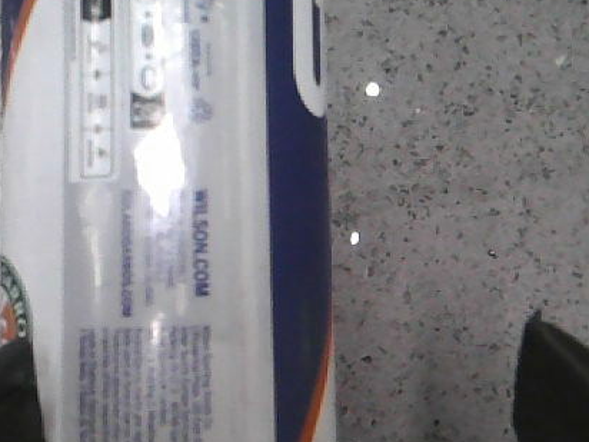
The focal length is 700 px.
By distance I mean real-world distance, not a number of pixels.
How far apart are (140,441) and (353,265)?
0.349 feet

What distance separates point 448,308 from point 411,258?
0.062ft

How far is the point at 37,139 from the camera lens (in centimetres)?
10.8

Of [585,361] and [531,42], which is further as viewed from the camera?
[531,42]

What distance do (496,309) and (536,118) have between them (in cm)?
6.1

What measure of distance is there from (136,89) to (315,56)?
0.034m

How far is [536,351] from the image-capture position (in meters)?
0.110

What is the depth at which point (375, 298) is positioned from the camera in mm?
203

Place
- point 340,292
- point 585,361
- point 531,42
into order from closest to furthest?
1. point 585,361
2. point 340,292
3. point 531,42

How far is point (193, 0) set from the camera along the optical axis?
0.108 meters

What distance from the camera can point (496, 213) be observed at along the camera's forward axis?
0.215m

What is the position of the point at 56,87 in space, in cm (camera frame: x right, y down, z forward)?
(-3.7, -2.1, 10.7)

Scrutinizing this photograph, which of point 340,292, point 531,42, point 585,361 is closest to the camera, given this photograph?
point 585,361

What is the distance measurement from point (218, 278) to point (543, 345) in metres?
0.050

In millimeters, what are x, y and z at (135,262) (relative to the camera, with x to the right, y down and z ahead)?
(-24, 6, 105)

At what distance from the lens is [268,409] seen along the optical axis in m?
0.111

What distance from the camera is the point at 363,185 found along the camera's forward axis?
0.203 meters

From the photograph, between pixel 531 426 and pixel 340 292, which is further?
pixel 340 292

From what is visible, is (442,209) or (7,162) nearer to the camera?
(7,162)

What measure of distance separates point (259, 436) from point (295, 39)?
6.5cm

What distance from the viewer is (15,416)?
4.02 inches

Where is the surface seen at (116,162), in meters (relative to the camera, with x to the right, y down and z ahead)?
(-0.027, -0.009, 0.105)

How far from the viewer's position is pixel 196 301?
0.107 meters
